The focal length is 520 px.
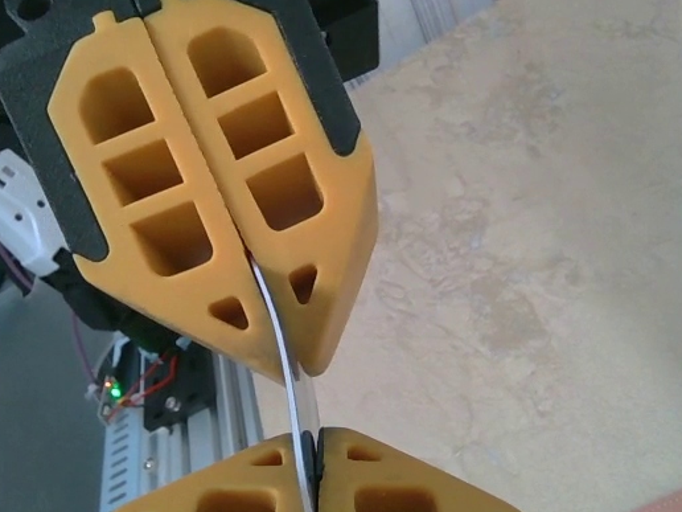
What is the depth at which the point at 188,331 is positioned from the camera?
0.08m

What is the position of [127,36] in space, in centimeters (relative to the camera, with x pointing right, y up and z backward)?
(-3.4, 3.5, -8.1)

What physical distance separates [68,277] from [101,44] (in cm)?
34.9

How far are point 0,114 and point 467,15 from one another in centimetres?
71.7

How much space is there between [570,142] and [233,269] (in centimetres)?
43.1

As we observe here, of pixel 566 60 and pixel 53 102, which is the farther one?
pixel 566 60

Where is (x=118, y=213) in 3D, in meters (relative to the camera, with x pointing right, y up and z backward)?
(-0.035, 0.007, -0.081)

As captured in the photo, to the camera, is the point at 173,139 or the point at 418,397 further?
the point at 418,397

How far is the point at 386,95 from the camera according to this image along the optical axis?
626 mm

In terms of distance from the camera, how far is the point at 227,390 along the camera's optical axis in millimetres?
430

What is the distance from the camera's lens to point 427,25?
0.71m

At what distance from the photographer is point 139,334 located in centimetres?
45.4

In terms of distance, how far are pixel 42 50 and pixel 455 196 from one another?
41.0 centimetres

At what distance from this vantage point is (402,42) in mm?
717

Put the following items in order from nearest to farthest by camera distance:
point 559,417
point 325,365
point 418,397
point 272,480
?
1. point 272,480
2. point 325,365
3. point 559,417
4. point 418,397

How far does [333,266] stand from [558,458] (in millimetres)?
267

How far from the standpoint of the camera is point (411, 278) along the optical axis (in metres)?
0.43

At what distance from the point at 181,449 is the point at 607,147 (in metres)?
0.42

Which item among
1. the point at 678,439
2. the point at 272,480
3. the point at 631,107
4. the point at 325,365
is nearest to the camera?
the point at 272,480

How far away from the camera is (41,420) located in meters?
0.52

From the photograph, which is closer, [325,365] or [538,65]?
[325,365]

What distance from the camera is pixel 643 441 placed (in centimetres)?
28.2

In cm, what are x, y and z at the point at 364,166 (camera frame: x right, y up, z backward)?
(0.4, 1.4, -8.5)
